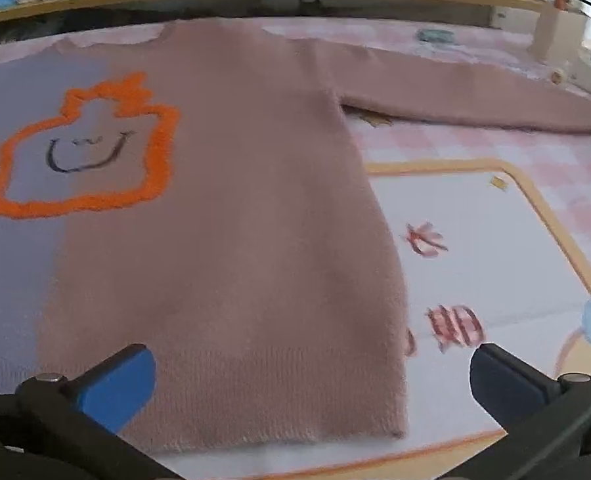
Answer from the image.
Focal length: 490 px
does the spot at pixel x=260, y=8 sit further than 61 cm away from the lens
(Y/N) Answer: Y.
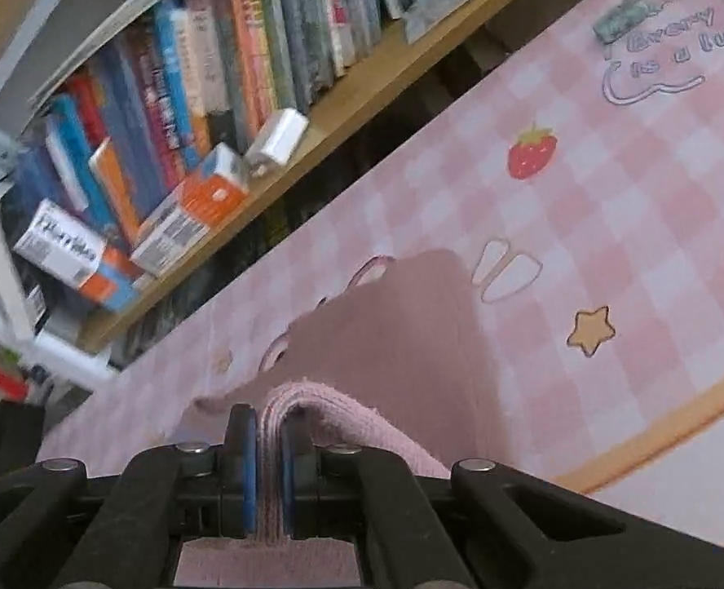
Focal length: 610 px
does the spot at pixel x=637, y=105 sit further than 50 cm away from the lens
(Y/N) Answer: N.
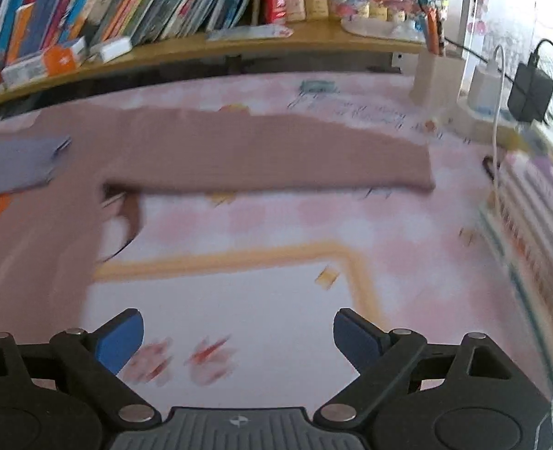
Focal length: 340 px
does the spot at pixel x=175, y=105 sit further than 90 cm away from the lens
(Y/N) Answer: N.
